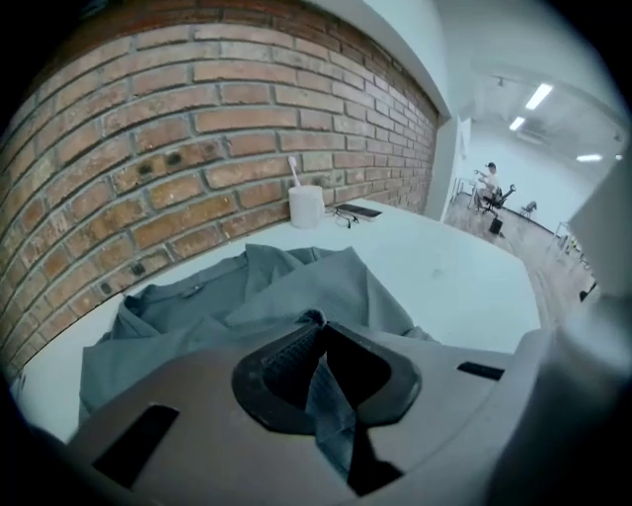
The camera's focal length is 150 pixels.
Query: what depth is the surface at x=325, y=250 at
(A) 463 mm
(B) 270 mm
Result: B
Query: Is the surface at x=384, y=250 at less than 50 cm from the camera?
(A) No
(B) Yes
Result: B
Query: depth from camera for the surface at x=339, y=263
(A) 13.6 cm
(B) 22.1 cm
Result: B
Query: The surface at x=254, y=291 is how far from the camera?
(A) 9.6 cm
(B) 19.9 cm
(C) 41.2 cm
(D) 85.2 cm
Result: B
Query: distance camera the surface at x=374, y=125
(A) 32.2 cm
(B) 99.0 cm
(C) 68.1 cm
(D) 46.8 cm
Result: D
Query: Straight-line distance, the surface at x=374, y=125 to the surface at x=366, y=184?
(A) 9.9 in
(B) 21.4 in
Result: A
